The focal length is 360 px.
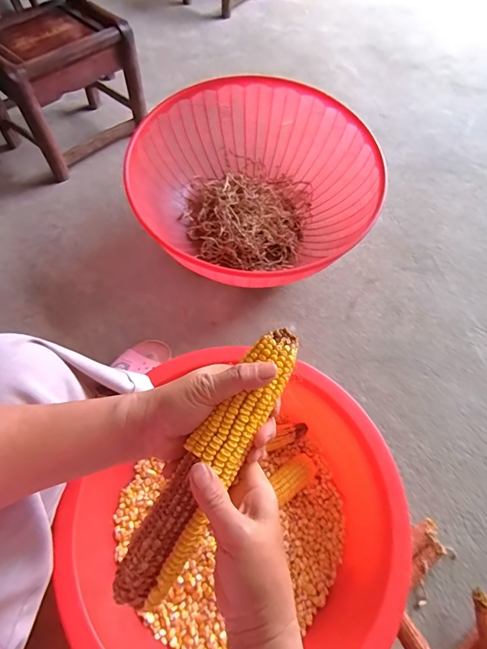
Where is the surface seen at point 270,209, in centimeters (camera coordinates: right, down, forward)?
(7.0, -29.9, 95.1)

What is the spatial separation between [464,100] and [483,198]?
0.567 meters

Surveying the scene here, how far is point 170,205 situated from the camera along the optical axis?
3.185 feet

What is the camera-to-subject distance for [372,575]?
1.831 feet

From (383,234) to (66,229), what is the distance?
34.60 inches

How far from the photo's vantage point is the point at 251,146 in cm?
104.5

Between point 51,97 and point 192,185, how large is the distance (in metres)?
0.406

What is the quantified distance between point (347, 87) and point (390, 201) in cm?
67.2

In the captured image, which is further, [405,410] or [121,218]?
[121,218]

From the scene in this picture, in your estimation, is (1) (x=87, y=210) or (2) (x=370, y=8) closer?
(1) (x=87, y=210)

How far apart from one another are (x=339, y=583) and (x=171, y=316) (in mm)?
643

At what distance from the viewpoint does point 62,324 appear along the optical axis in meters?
0.860

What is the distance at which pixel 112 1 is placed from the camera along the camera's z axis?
1.767m

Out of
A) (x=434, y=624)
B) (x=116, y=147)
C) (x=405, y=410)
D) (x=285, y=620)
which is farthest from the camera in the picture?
(x=116, y=147)

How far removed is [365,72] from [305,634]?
1854 mm

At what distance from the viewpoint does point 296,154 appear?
3.410 ft

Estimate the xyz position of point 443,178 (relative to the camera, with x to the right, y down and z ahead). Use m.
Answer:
(0.665, -0.486, 1.212)

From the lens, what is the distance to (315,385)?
68.1 centimetres

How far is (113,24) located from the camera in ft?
3.090

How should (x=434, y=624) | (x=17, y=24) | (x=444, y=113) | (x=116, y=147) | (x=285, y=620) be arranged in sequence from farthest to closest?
(x=444, y=113)
(x=116, y=147)
(x=17, y=24)
(x=434, y=624)
(x=285, y=620)

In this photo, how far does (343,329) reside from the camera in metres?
0.887

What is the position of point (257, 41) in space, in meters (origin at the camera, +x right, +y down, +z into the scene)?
(0.061, -1.247, 1.605)
